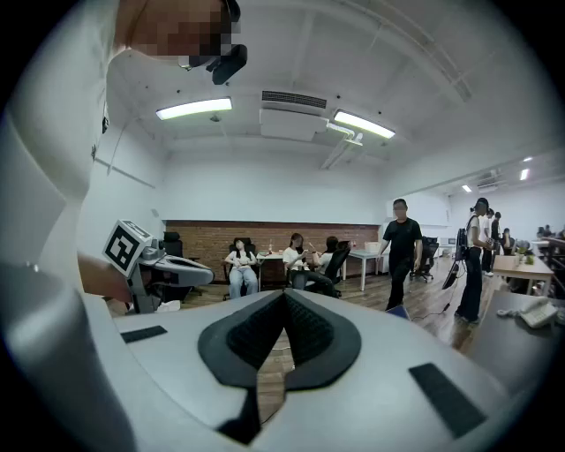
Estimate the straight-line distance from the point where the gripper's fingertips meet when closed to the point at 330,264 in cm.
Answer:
221.2

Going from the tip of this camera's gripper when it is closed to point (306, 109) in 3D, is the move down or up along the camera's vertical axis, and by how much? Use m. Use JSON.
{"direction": "up", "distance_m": 1.693}

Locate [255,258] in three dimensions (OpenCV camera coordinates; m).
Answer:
(-0.540, 0.626, 2.462)

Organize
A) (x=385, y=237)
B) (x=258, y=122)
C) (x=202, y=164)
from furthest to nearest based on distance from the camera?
(x=202, y=164)
(x=258, y=122)
(x=385, y=237)

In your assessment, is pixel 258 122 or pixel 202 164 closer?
pixel 258 122

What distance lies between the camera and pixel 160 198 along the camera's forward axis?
2.476 m

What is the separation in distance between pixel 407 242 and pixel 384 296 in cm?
132.1

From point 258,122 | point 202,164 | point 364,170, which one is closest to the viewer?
point 258,122

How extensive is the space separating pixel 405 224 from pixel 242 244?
274.6 centimetres

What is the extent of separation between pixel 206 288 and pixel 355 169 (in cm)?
473.5

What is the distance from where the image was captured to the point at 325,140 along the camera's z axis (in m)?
2.616

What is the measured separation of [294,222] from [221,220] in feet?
5.312

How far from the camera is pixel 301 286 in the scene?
1.726 metres

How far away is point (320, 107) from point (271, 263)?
2.996 metres

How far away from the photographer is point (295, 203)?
2988 mm

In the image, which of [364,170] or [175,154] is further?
[364,170]

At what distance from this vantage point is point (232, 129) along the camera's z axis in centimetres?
231.9

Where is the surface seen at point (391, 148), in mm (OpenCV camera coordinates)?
(2750, -1962, 2588)

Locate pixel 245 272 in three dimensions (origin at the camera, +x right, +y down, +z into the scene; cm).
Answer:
(-62.0, 76.6, 206.0)

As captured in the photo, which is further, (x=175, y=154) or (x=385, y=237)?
(x=175, y=154)

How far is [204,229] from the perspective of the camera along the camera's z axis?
2793mm

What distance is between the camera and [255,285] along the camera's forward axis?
1.851 meters

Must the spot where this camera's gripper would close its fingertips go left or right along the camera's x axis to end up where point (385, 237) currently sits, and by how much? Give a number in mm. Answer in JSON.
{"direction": "right", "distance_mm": 1549}

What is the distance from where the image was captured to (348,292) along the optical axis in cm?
239.8

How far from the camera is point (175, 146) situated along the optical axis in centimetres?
250.6

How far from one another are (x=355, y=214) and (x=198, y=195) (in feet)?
12.599

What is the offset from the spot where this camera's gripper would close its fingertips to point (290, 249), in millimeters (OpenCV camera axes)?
(108, 354, 2118)
